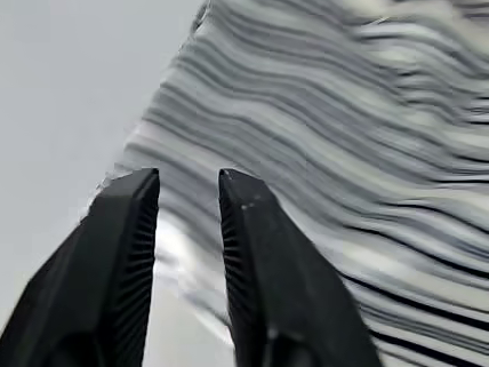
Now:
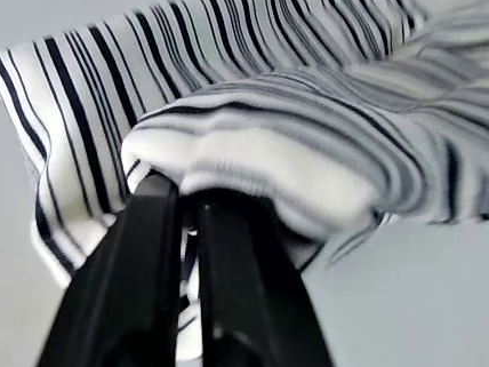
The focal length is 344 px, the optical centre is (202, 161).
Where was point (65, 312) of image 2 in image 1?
on the gripper
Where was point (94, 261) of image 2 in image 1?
on the gripper
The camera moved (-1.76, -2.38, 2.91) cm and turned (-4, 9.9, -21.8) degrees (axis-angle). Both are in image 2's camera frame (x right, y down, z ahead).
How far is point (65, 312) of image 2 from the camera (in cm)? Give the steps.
Same point in image 1: it moves with the camera, so can't triangulate
Depth ≈ 5.6 cm
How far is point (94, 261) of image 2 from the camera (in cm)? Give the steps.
Same point in image 1: it moves with the camera, so can't triangulate
Depth ≈ 6.2 cm
